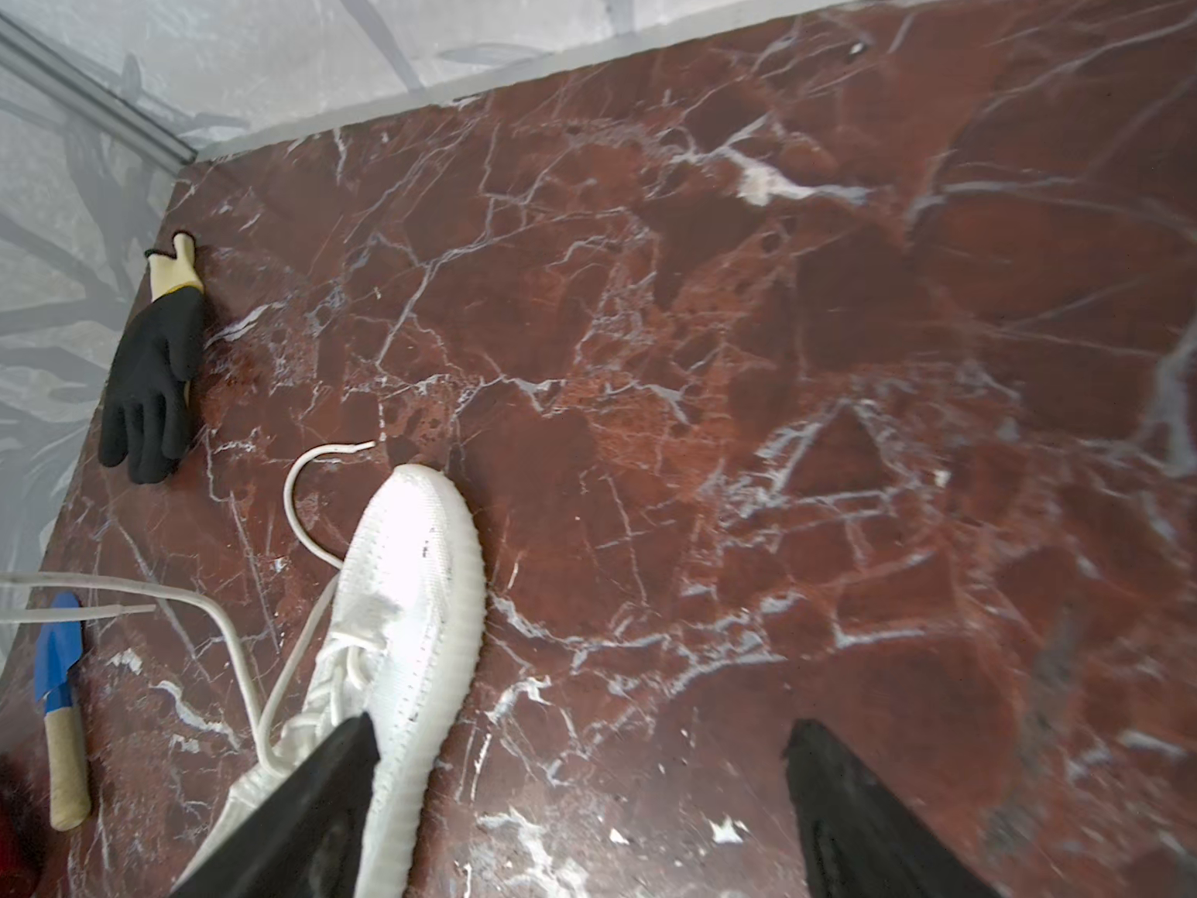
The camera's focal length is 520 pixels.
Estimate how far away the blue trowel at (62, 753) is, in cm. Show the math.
Real span ~ 17.7 cm
Endpoints: (56, 622), (67, 829)
Span in the image = sqrt((67 - 56)**2 + (829 - 622)**2) = 207 px
Distance from the camera = focal length * real span / span in the image = 520 * 17.7 / 207 = 44.5 cm
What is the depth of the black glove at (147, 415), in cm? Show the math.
Real span ~ 17.5 cm
Endpoints: (139, 483), (162, 293)
Span in the image = sqrt((162 - 139)**2 + (483 - 293)**2) = 191 px
Distance from the camera = focal length * real span / span in the image = 520 * 17.5 / 191 = 47.6 cm
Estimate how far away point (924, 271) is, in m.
0.238
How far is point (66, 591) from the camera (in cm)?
51.2
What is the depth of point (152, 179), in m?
0.643
